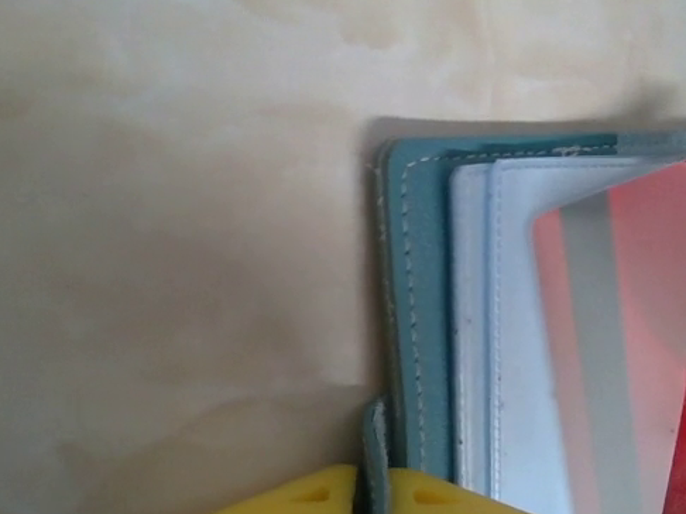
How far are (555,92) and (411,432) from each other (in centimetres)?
6.9

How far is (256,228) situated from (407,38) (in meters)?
0.04

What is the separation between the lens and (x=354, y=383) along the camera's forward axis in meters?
0.09

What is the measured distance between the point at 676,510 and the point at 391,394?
0.282 feet

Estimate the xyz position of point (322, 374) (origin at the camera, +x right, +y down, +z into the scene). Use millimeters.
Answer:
(-3, 19, 88)

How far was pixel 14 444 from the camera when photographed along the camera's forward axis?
6.7 centimetres

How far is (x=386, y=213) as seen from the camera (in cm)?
8.7

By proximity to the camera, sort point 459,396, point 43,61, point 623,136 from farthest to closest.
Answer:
point 623,136 → point 459,396 → point 43,61

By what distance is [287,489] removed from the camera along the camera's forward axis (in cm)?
7.8

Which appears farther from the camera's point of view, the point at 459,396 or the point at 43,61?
the point at 459,396

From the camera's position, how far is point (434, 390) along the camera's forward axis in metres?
0.09

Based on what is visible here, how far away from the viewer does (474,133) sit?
0.10 metres

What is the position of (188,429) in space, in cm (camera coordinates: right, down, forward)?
(-2.2, 2.4, 7.8)

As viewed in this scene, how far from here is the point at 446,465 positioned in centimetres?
9.7

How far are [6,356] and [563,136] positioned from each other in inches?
3.89

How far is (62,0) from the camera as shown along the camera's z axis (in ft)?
0.21

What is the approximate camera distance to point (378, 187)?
88 millimetres

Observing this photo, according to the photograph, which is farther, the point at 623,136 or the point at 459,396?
the point at 623,136

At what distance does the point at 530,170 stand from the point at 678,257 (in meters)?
0.04

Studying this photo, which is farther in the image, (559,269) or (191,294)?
(559,269)

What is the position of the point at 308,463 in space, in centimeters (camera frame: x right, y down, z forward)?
(-0.6, 3.3, 8.8)

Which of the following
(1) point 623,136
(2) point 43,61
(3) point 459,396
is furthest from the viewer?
(1) point 623,136

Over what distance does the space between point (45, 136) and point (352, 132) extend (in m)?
0.04
